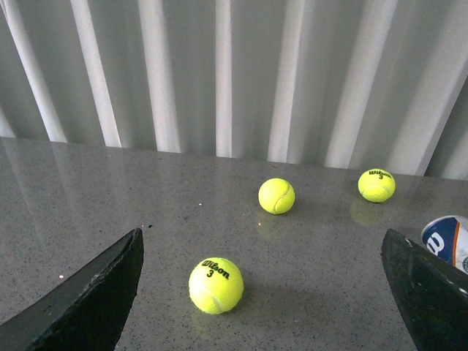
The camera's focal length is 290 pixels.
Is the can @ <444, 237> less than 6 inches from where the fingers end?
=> no
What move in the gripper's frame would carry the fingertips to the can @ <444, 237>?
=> right: 10.2 inches, down: 7.0 inches, forward: 8.0 inches
